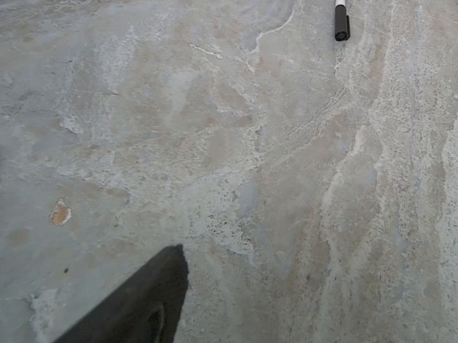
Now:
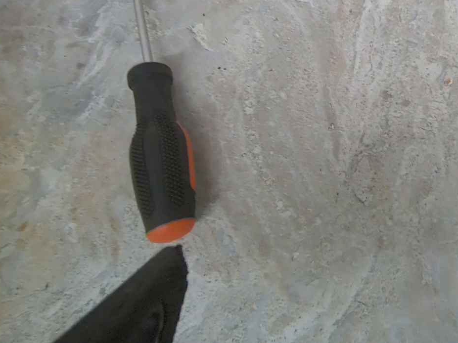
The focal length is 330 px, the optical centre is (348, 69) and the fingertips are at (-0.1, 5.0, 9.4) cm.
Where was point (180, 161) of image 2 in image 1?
out of view
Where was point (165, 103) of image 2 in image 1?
out of view
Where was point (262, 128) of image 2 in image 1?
out of view
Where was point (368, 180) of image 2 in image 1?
out of view
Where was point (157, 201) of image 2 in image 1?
out of view
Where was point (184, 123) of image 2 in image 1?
out of view
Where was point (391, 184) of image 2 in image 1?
out of view
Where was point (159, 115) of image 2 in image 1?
out of view
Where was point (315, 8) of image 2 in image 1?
[255, 268]
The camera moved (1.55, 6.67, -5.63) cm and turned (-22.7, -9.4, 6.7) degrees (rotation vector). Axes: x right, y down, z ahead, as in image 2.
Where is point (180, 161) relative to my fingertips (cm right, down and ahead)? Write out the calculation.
Match in image 1: out of view, so can't triangulate
Estimated depth ≈ 17.3 cm
Right of the camera ≈ -8.8 cm
Down from the camera ≈ 4.5 cm
From the fingertips = (right, down, depth) - fingertips = (-8.8, 4.5, 17.3) - (-0.1, 5.0, 9.4) = (-8.7, -0.5, 7.9) cm
Between the fingers? no
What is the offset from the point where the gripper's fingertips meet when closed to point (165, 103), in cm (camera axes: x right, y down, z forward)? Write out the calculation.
Match in image 1: out of view, so can't triangulate
Estimated depth ≈ 18.9 cm
Right of the camera = (x - centre x) · depth / focal length = (165 - 348) · 18.9 / 330 = -10.5 cm
Down from the camera = (y - centre y) · depth / focal length = (103 - 69) · 18.9 / 330 = 1.9 cm
From the fingertips = (right, down, depth) - fingertips = (-10.5, 1.9, 18.9) - (-0.1, 5.0, 9.4) = (-10.4, -3.1, 9.5) cm
Between the fingers? no
